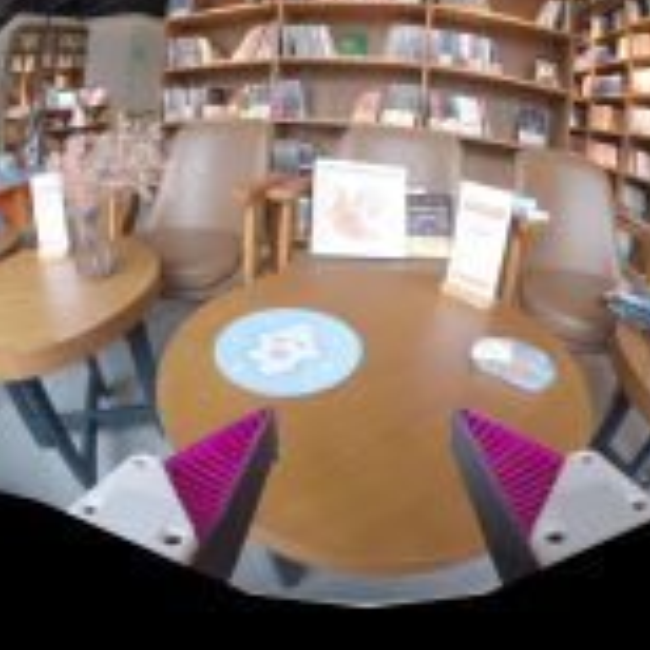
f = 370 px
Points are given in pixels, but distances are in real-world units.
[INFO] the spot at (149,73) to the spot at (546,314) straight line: 646.1 centimeters
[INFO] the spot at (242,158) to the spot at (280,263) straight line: 46.5 centimeters
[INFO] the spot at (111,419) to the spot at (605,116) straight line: 410.1 centimeters
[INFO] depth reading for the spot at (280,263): 112.0 centimeters
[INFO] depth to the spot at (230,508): 9.7 centimeters
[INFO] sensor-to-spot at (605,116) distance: 227.0 centimeters
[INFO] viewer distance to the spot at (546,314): 83.6 centimeters
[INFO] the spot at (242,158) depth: 123.7 centimeters
